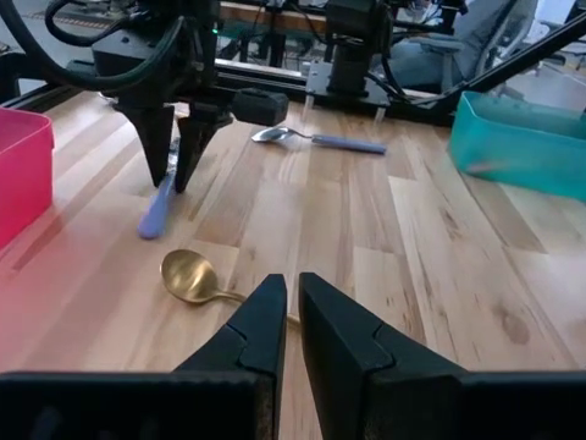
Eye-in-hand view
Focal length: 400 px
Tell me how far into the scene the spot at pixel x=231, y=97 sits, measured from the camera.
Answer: 30.5 cm
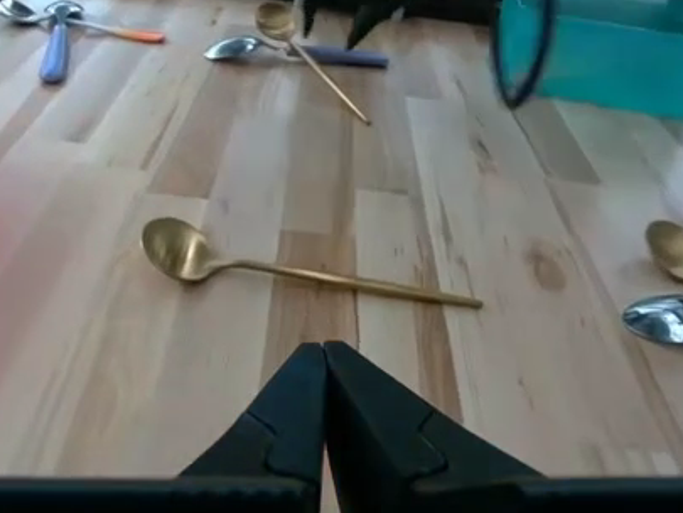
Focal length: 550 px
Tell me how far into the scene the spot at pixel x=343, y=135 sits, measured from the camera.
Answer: 39.6 cm
